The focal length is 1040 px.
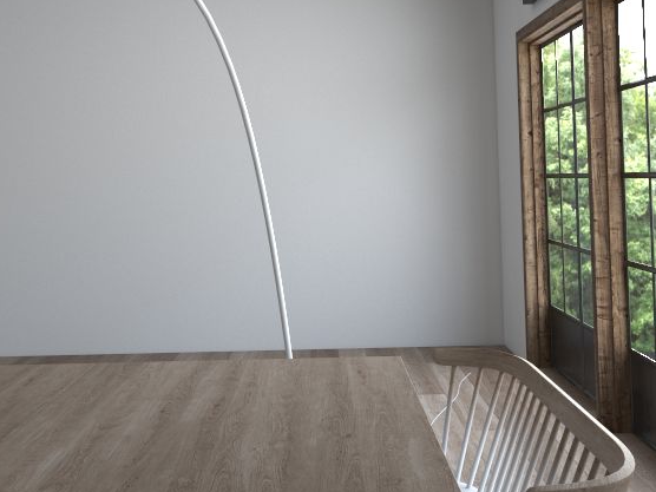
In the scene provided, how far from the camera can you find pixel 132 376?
301 cm

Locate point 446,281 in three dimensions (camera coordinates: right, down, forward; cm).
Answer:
(90, 26, 802)

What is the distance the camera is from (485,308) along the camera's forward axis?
26.4ft

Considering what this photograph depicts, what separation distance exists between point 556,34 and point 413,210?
6.54ft

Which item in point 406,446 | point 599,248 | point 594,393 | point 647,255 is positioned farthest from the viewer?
point 594,393

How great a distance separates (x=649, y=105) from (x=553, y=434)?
2.79m

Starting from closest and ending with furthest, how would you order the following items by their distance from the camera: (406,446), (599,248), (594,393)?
(406,446) < (599,248) < (594,393)

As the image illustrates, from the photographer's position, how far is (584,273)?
20.0ft

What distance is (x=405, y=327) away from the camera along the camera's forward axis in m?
8.04

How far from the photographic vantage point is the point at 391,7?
7.88 metres

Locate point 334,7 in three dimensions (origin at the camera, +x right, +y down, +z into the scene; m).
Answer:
(0.05, -1.83, 7.87)

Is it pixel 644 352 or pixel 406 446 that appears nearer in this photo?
pixel 406 446

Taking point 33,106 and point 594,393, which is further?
point 33,106

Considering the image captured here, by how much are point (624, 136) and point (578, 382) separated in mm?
1808

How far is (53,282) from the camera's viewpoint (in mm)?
7996

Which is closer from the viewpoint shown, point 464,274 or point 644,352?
point 644,352

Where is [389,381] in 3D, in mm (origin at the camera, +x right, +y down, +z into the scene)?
(167, 361, 2860)

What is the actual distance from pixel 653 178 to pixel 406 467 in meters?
3.13

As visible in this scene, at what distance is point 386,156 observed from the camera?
7.95m

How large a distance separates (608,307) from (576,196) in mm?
1076

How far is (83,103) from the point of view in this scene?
7.91 meters

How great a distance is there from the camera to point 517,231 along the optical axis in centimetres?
732

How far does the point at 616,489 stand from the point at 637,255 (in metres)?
3.50
